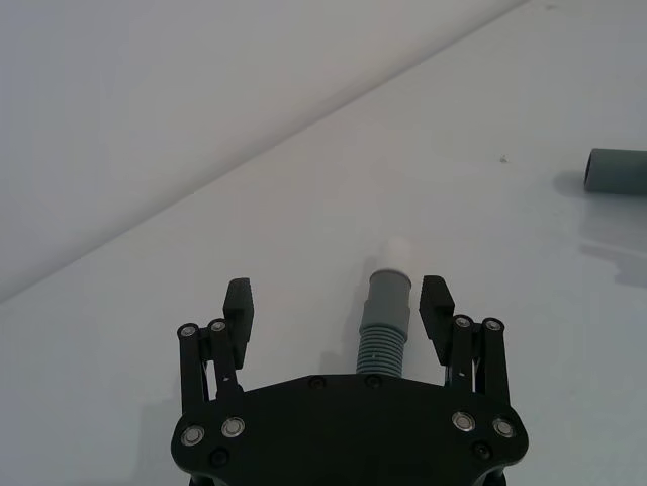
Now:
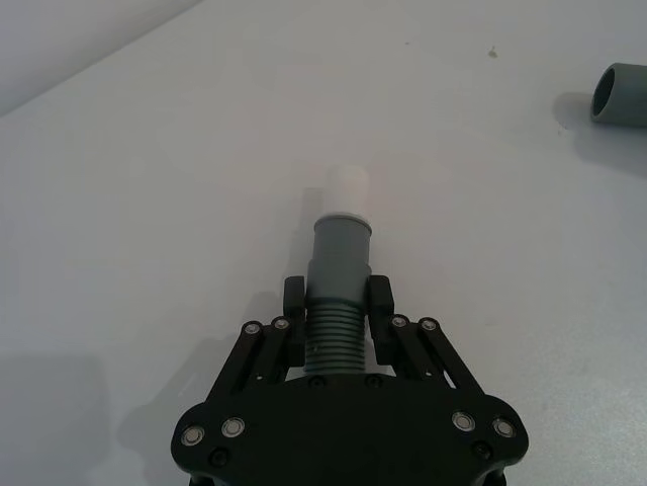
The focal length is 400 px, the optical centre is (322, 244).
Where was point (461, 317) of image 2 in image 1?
hidden
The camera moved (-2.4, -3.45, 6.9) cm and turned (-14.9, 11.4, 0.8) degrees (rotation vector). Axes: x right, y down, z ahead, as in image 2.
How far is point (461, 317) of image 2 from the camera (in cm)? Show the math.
Same point in image 1: hidden, so can't triangulate
Estimated depth: about 16.6 cm
